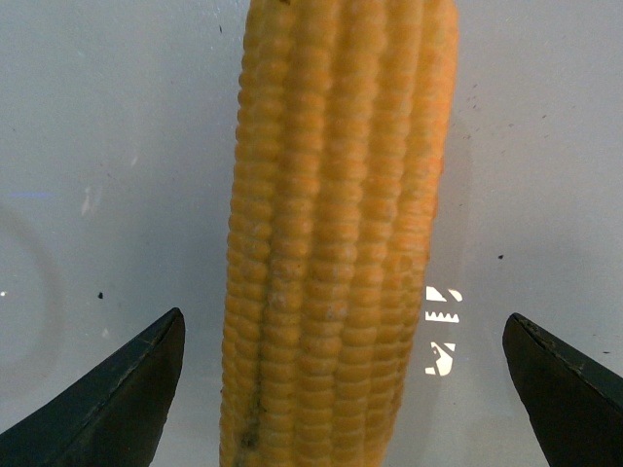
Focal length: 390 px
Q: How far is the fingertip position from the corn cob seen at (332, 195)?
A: Something like 41 mm.
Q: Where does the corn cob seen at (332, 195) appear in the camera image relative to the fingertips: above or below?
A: The corn cob seen at (332, 195) appears above the fingertips in the camera image.
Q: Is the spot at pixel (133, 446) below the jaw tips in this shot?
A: Yes.
